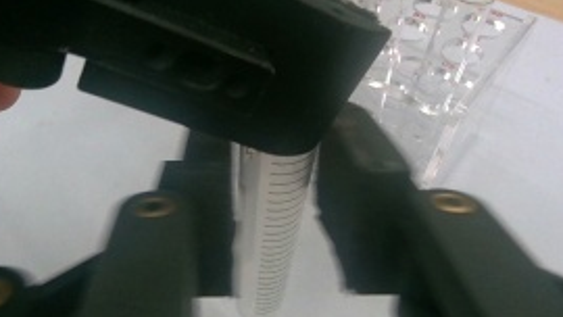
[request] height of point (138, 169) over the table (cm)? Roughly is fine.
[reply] 0 centimetres.
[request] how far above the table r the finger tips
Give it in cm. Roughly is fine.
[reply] 10 centimetres.
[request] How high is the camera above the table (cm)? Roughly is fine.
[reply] 18 centimetres.
